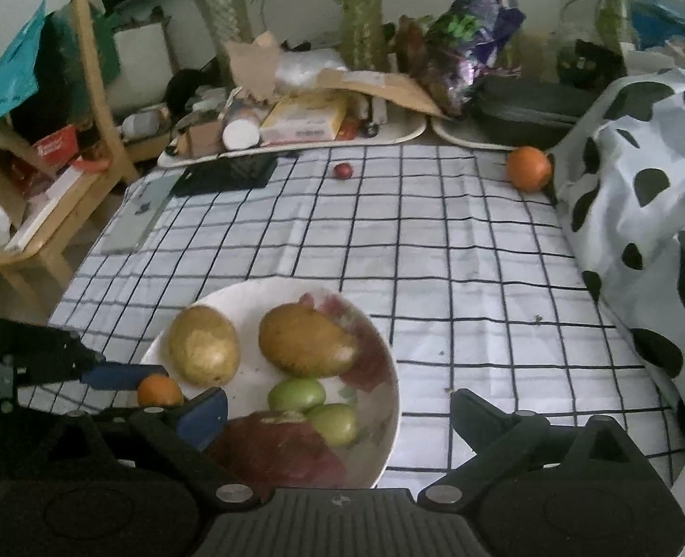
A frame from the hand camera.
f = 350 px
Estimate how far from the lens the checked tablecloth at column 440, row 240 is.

about 325 mm

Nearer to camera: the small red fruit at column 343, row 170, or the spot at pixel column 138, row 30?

the small red fruit at column 343, row 170

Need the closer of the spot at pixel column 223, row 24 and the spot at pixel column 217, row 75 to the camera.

the spot at pixel column 223, row 24

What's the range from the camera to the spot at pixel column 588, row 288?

about 268 mm

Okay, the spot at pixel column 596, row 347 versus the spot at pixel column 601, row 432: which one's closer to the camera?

the spot at pixel column 601, row 432

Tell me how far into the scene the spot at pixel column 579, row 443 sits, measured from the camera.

about 65 mm

